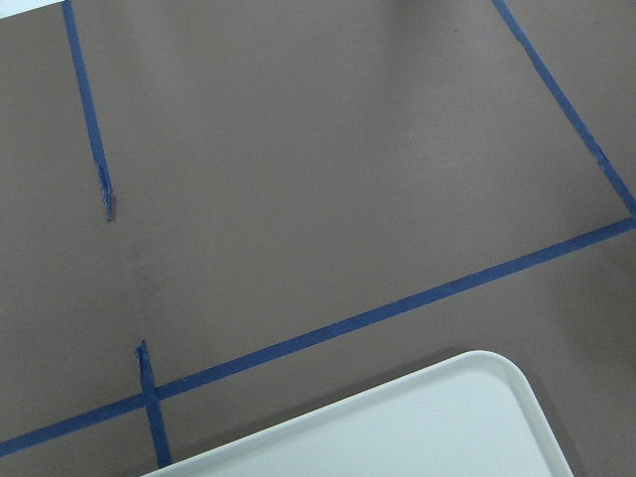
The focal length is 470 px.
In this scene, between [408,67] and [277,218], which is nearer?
[277,218]

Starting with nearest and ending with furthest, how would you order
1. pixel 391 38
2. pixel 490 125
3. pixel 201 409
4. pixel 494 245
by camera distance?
1. pixel 201 409
2. pixel 494 245
3. pixel 490 125
4. pixel 391 38

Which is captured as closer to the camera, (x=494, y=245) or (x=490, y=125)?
(x=494, y=245)

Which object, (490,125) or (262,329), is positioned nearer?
(262,329)

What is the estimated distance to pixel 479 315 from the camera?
0.352 metres

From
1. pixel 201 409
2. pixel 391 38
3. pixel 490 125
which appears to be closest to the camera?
pixel 201 409

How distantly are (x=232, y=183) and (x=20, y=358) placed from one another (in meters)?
0.210

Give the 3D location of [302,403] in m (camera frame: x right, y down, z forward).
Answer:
(-0.011, 0.118, 0.335)

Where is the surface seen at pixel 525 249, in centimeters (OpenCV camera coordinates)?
(16.3, 0.9, 36.8)

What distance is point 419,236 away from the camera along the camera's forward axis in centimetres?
37.5

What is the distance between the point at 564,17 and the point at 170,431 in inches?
19.56

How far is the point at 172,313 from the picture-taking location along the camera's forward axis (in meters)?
0.361

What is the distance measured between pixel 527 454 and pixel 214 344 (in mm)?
233

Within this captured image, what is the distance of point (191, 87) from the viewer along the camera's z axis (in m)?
0.432

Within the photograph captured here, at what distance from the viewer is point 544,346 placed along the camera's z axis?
0.342m

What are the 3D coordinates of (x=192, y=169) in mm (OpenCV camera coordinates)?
(-108, -59, 403)

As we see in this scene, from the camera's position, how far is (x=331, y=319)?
35.5cm

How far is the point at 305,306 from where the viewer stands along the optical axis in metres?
0.359

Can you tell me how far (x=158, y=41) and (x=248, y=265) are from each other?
0.245 meters

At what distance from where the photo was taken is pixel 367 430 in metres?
0.326

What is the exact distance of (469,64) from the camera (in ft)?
1.408

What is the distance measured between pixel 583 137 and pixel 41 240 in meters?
0.462

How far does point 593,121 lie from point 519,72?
0.253 feet
